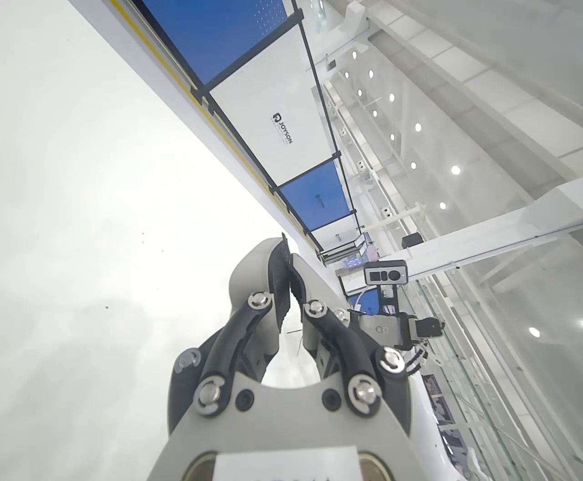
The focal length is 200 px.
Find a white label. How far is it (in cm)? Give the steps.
Position in the image: (287, 465)
Opposite edges: (215, 463), (359, 463)
Apparent span = 359 - 215 = 144 px
Real span ≈ 3.3 cm
Depth = focal length · real span / apparent span = 200 · 3.3 / 144 = 4.6 cm
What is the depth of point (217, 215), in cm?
39.8
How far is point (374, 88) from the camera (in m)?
5.14
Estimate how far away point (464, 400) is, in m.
4.45
